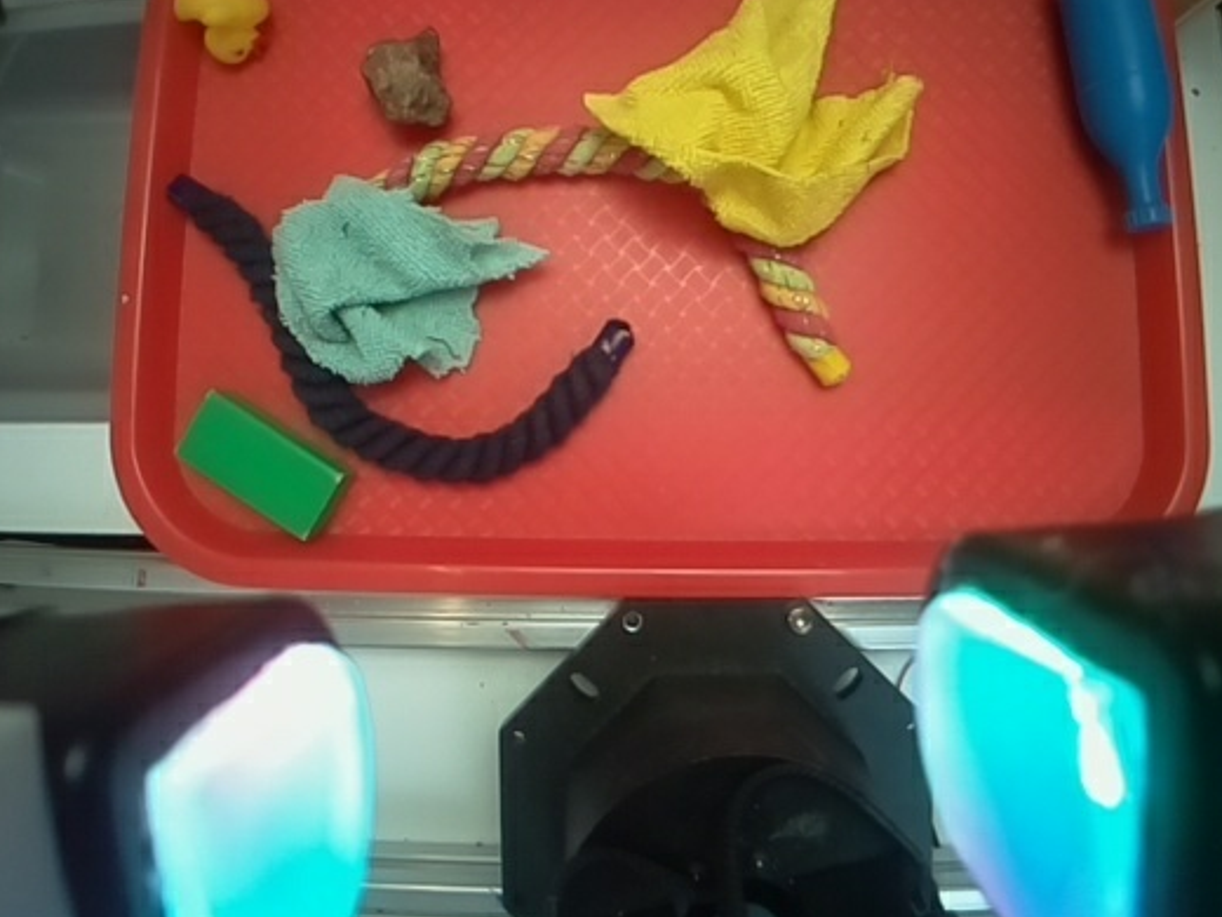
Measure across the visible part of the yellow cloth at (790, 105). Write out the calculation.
Actual size ~ 8.1 cm
Edge pixels: (717, 28), (866, 185)
Size in the image = sqrt((866 - 717)**2 + (185 - 28)**2) = 216 px
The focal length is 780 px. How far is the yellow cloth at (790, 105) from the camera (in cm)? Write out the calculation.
Depth = focal length * actual size / size in the image = 780 * 8.1 / 216 = 29.2 cm
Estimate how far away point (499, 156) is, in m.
0.285
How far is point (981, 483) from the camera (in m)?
0.295
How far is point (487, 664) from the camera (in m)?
0.285
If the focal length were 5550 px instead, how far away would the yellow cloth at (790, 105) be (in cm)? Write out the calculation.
Depth = focal length * actual size / size in the image = 5550 * 8.1 / 216 = 208.1 cm
